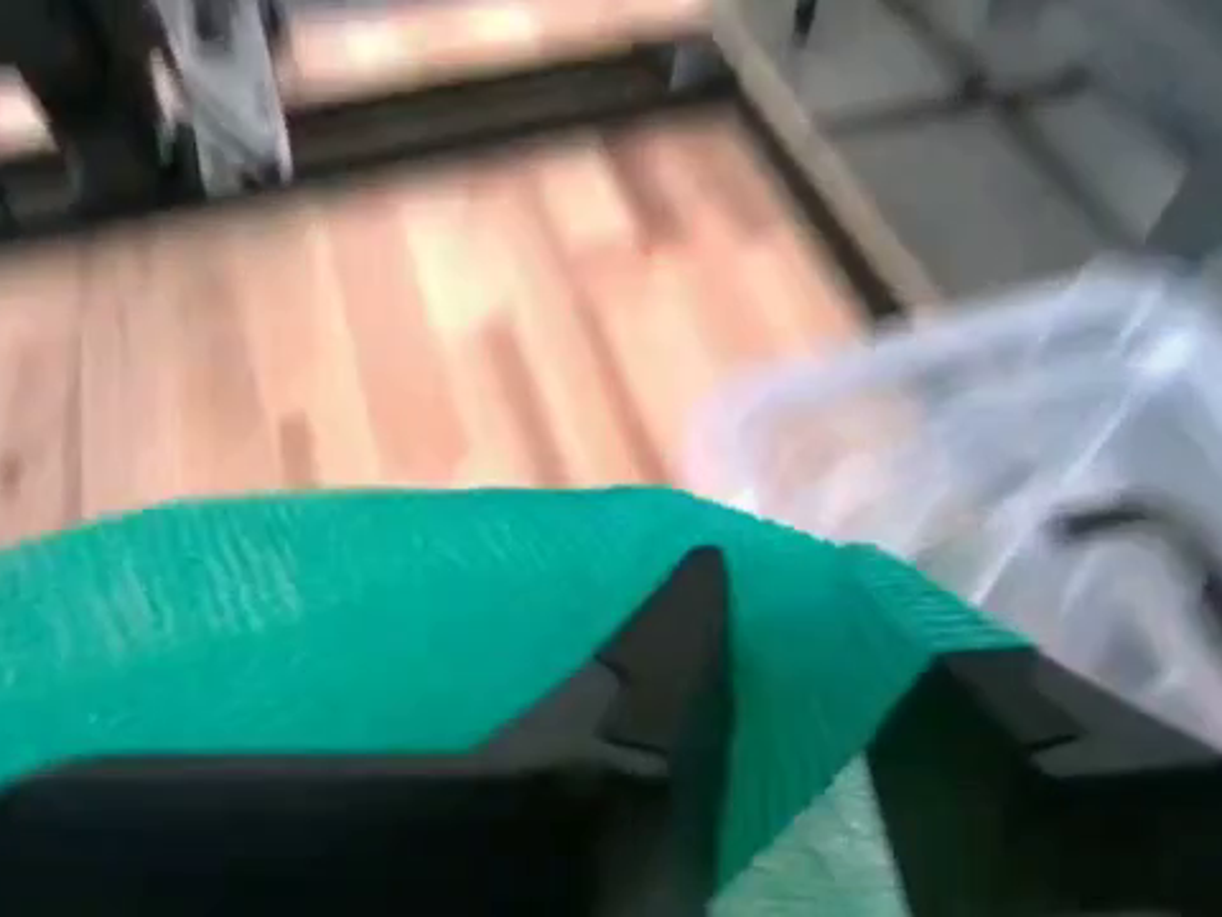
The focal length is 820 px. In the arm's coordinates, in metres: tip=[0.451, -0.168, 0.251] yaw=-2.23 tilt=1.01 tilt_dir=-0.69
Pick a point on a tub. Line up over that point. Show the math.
Tub: pixel (1149, 485)
Going straight down, the gripper lands at: (696, 904)
Gap right in the picture ≈ 0.139 m
Gap up in the picture ≈ 0.103 m
Picture right, in the arm's axes = (cos(yaw), sin(yaw)) = (cos(-2.23), sin(-2.23)) = (-0.612, -0.790)
Picture up, in the arm's axes = (-sin(yaw), cos(yaw)) = (0.790, -0.612)
Move = gap right × picture right + gap up × picture up = 0.139 × (-0.612, -0.790) + 0.103 × (0.790, -0.612) = (-0.004, -0.173) m
New position = tip + move = (0.451, -0.168) + (-0.004, -0.173) = (0.447, -0.341) m
Length of the move = √((-0.004)² + (-0.173)²) = 0.173 m
Lined up before moving (within 0.02 m)? 0.173 ≥ 0.02, so no
